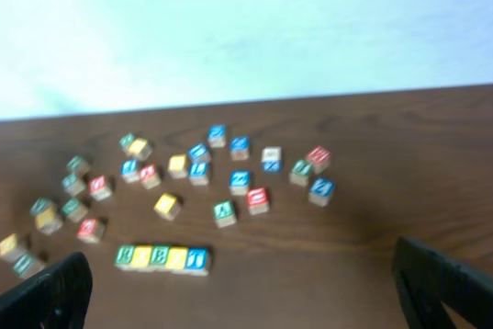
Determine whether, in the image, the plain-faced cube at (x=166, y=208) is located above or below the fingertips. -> Above.
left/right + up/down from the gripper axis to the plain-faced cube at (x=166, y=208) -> Left 116mm and down 216mm.
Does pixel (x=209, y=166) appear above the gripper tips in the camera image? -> Yes.
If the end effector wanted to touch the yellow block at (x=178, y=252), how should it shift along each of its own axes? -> Left 86mm, down 250mm and forward 293mm.
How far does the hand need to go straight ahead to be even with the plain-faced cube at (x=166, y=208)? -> 365mm.
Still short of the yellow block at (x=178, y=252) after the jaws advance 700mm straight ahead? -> No.
